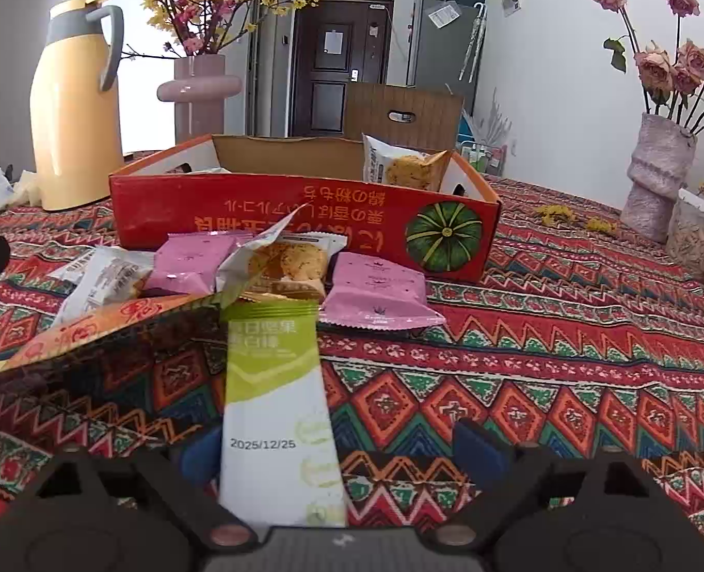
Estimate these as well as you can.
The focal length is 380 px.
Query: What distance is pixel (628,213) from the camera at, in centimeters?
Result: Maybe 60.2 centimeters.
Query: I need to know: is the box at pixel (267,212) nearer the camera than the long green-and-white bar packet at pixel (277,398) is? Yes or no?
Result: no
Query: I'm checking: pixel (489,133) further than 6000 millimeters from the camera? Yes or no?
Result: no
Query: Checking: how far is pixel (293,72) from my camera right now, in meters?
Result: Close to 4.227 meters.
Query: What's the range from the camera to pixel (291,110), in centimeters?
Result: About 444.5 centimeters.
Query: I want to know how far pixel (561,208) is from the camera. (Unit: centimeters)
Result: Its depth is about 50.8 centimeters.
